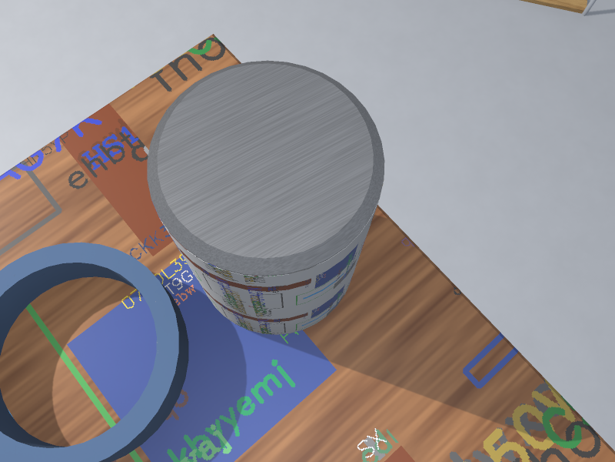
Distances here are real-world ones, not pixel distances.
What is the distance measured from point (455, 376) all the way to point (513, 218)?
1.072 m

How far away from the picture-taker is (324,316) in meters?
0.265

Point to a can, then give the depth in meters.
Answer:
(267, 190), 0.173 meters

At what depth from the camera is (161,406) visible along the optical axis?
0.236 metres

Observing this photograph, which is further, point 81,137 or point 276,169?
point 81,137

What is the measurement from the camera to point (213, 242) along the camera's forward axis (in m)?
0.167

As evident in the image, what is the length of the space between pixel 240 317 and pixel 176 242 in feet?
0.237

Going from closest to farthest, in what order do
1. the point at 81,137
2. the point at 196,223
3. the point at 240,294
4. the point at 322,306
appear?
the point at 196,223
the point at 240,294
the point at 322,306
the point at 81,137

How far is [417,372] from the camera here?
264 mm

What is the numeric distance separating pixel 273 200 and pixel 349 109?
0.039m

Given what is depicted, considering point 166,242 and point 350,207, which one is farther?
point 166,242

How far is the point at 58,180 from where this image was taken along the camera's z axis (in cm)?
29.2

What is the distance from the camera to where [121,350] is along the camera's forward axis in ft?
0.868

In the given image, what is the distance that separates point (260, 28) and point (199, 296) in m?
1.258

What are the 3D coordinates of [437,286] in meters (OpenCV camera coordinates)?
(0.062, 0.026, 0.278)

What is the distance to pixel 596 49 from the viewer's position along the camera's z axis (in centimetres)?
141.5

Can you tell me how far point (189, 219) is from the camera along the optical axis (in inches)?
6.67

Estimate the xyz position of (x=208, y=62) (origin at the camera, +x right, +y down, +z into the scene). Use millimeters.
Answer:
(-54, -92, 318)
